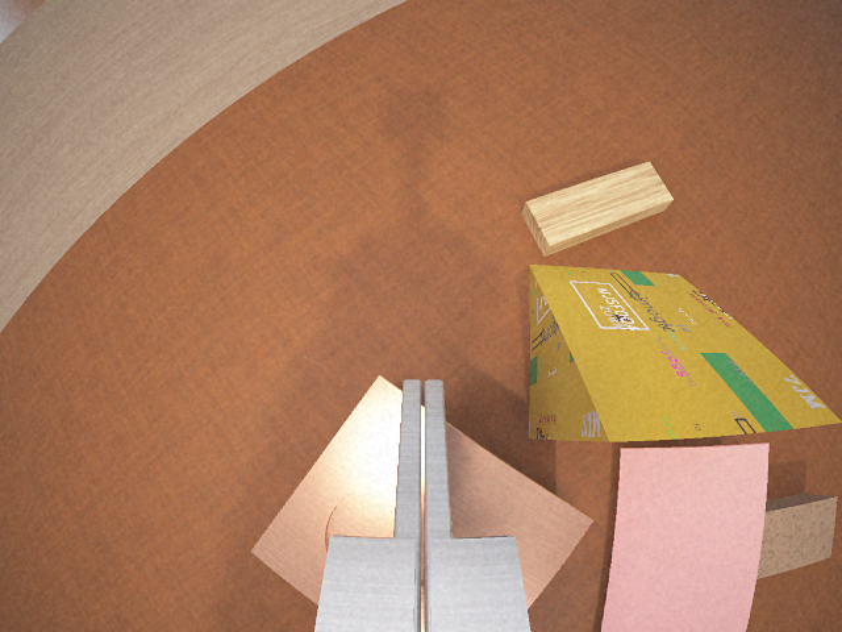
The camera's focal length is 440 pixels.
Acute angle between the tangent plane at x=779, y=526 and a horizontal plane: 0°
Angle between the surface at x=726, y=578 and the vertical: 56°
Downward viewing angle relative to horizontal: 74°
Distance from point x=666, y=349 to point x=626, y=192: 13.7 cm
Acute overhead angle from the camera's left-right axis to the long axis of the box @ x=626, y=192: 21°
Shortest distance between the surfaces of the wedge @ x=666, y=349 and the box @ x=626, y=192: 0.6 cm
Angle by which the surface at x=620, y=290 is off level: 50°
